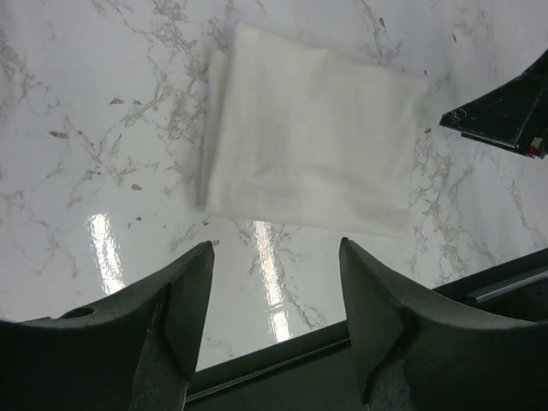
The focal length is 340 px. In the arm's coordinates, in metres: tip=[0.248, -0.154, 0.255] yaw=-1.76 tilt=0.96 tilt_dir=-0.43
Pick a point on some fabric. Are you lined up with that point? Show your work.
Fabric: at (312, 128)
Going straight down, the gripper lands at: (207, 230)
Error right in the image ≈ 0.121 m
Error up in the image ≈ 0.122 m
Image right, in the arm's axes = (cos(yaw), sin(yaw)) = (cos(-1.76), sin(-1.76)) = (-0.188, -0.982)
Image up, in the arm's axes = (-sin(yaw), cos(yaw)) = (0.982, -0.188)
Move = error right × image right + error up × image up = 0.121 × (-0.188, -0.982) + 0.122 × (0.982, -0.188) = (0.097, -0.142) m
New position = tip + move = (0.248, -0.154) + (0.097, -0.142) = (0.345, -0.296) m
Length of the move = √(0.097² + (-0.142)²) = 0.172 m
Lined up (within 0.02 m)? 0.172 ≥ 0.02, so no
